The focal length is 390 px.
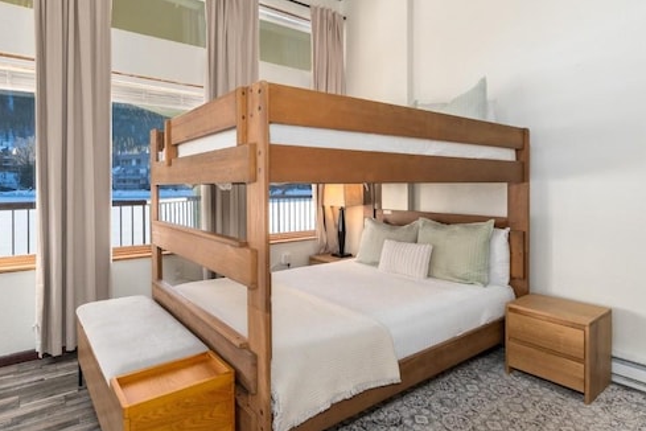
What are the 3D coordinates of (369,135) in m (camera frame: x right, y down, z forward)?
(0.22, -0.39, 1.90)

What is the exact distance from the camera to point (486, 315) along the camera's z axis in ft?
8.67

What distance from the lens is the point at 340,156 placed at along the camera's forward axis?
1.75 meters

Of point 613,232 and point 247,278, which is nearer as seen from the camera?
point 247,278

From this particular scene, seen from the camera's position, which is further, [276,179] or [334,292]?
[334,292]

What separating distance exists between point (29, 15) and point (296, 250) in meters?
2.94

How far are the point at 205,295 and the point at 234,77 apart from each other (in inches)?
79.1

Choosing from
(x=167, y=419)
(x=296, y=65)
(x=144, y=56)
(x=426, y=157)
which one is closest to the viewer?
(x=167, y=419)

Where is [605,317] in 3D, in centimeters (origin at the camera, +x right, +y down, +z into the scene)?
(169, 61, 245)

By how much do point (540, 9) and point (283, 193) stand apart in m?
2.97

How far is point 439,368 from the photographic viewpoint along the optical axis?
234 cm

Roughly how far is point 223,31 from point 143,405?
119 inches

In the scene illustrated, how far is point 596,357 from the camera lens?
235 centimetres

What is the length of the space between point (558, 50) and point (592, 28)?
0.22 m

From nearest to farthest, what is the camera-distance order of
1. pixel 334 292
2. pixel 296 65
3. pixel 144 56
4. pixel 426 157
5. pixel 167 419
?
pixel 167 419
pixel 426 157
pixel 334 292
pixel 144 56
pixel 296 65

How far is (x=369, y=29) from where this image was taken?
160 inches

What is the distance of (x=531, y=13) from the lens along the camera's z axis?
2.85m

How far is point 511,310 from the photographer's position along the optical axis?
258 cm

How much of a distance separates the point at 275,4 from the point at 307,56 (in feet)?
2.02

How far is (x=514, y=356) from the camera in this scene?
8.44 feet

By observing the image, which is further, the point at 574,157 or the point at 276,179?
the point at 574,157

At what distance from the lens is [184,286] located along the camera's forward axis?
8.64 feet

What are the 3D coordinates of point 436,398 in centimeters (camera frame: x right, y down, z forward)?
(64, 104, 232)
